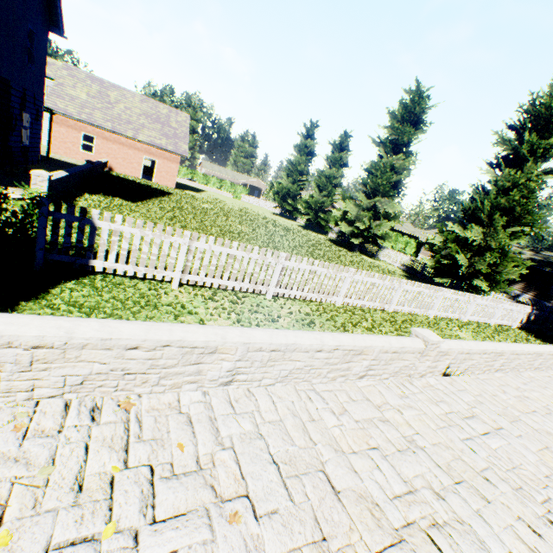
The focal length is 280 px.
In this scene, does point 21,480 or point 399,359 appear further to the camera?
point 399,359

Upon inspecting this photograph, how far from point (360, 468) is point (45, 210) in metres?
6.28

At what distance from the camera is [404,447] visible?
3.72 meters

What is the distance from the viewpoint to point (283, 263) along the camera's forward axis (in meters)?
7.32

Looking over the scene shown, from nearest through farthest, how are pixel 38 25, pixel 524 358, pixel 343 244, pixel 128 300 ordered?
pixel 128 300, pixel 524 358, pixel 38 25, pixel 343 244

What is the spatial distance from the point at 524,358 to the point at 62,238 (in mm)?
12792

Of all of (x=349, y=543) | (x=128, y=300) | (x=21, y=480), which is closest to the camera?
(x=21, y=480)

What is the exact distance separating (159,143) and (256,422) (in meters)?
29.4

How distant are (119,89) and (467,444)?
36.2 metres

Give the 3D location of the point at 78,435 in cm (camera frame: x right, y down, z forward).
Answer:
(-183, 146, 255)

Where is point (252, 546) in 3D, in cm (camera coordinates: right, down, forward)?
(-19, 212, 217)

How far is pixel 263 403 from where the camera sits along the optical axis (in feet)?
12.1

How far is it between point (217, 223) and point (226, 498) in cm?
1468

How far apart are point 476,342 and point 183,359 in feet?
21.7

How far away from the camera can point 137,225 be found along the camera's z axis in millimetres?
5617

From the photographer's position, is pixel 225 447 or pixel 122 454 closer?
pixel 122 454

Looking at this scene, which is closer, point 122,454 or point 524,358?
point 122,454

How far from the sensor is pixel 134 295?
5.38 m

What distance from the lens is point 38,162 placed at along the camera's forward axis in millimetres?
15859

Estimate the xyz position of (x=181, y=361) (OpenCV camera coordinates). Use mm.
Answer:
(-1120, 998, 3242)

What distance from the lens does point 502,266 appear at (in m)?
14.8

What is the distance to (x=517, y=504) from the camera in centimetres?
341

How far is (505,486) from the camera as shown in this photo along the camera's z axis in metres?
3.63
